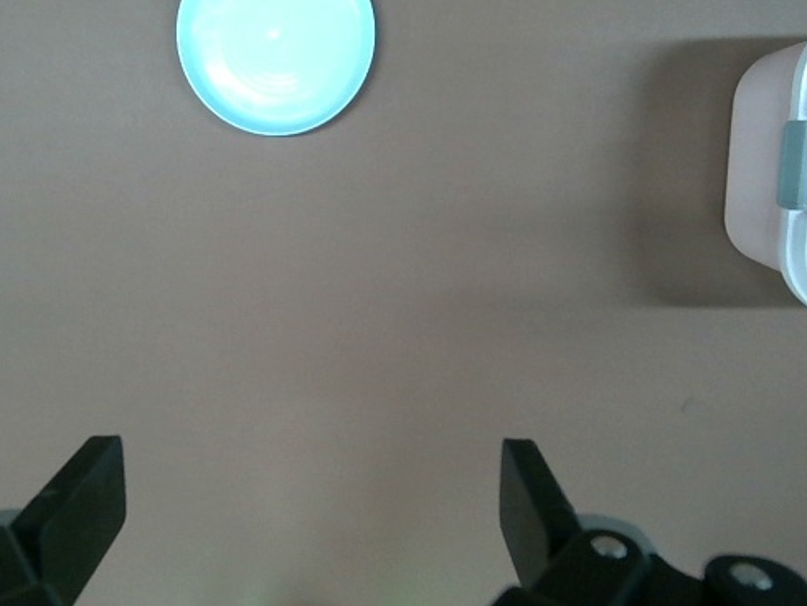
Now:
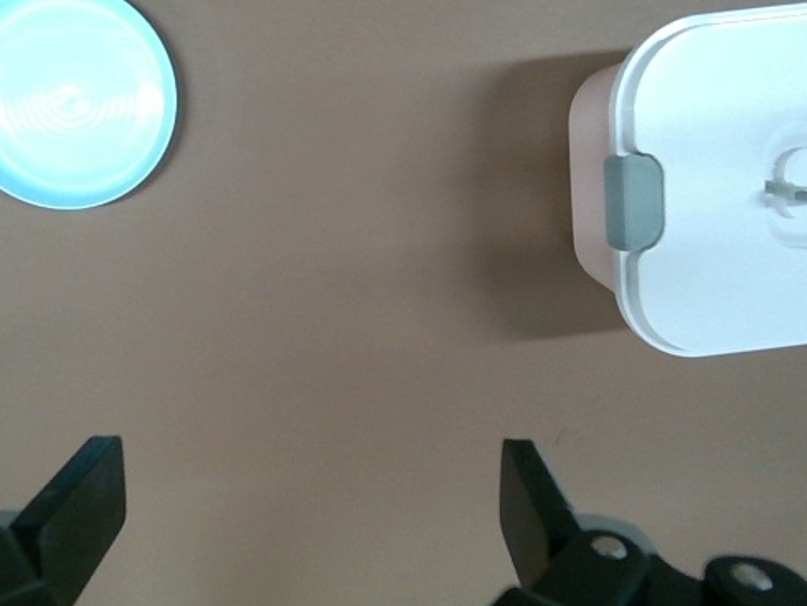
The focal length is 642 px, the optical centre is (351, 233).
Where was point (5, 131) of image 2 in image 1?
[220, 62]
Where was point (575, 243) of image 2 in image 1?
[725, 215]
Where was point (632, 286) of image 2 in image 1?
[799, 246]
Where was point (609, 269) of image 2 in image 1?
[770, 233]
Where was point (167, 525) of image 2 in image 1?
[309, 436]
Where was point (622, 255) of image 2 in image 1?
[792, 214]
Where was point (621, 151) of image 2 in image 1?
[803, 116]
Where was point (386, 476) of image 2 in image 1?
[515, 419]
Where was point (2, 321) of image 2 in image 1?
[192, 230]
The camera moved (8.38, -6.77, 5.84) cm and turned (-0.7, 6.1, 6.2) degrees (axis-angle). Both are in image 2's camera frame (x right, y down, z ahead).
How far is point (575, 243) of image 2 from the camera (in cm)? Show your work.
Match in image 1: (725, 215)
Lens distortion: small
Without the rotation = (725, 215) rotated by (0.7, -6.1, -6.2) degrees = (635, 174)
Parallax in y = 174 - 243 = -69 px
Pixels from centre = 174 - 233 = -59 px
Depth = (focal length * move down - pixels from centre * move ahead) / parallax = (642 * (-6.77) - (-59) * 5.84) / (-69) = (-4346.34 - (-344.56)) / (-69) = -4001.78 / (-69) = 58.0 cm
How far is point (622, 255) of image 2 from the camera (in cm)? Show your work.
Match in image 1: (792, 214)
Lens distortion: small
Without the rotation = (792, 214) rotated by (0.7, -6.1, -6.2) degrees = (694, 167)
Parallax in y = 167 - 255 = -88 px
Pixels from centre = 167 - 233 = -66 px
Depth = (focal length * move down - pixels from centre * move ahead) / parallax = (642 * (-6.77) - (-66) * 5.84) / (-88) = (-4346.34 - (-385.44)) / (-88) = -3960.9 / (-88) = 45.0 cm
